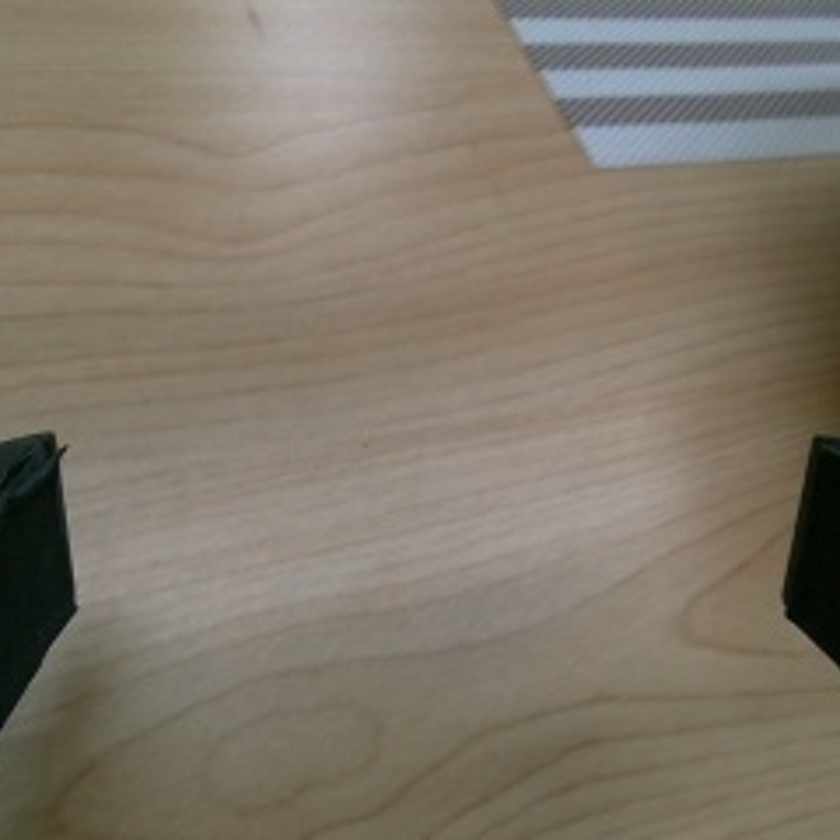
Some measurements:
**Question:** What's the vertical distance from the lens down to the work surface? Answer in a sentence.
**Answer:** The camera is at 11.6 cm.

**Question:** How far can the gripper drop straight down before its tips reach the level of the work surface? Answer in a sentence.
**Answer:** The tips are 1.7 cm up.

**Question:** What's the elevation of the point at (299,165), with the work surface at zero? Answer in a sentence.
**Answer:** It's 0.0 cm up.

